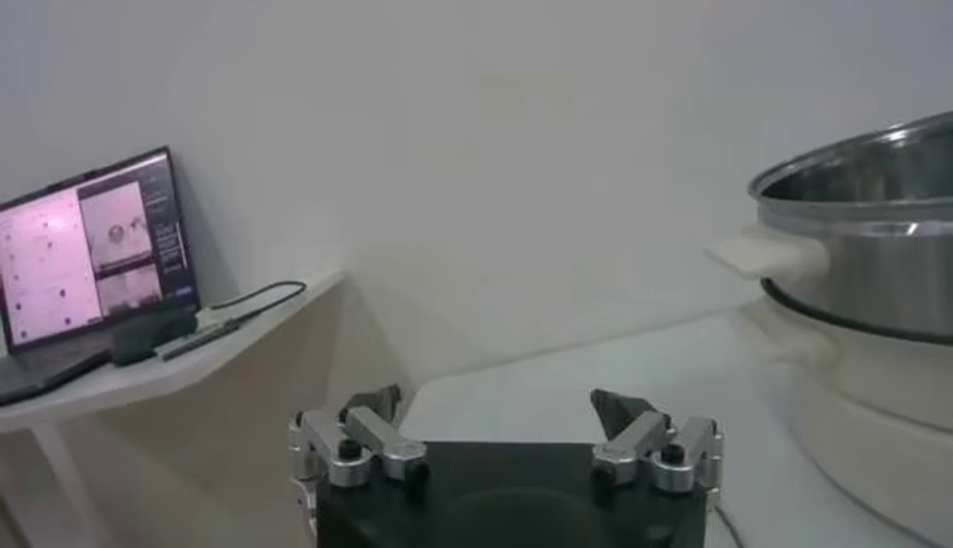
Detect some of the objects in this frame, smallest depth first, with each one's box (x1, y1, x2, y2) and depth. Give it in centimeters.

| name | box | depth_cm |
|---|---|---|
| silver metal steamer pot | [709, 113, 953, 344] | 26.6 |
| black laptop | [0, 147, 198, 405] | 78.9 |

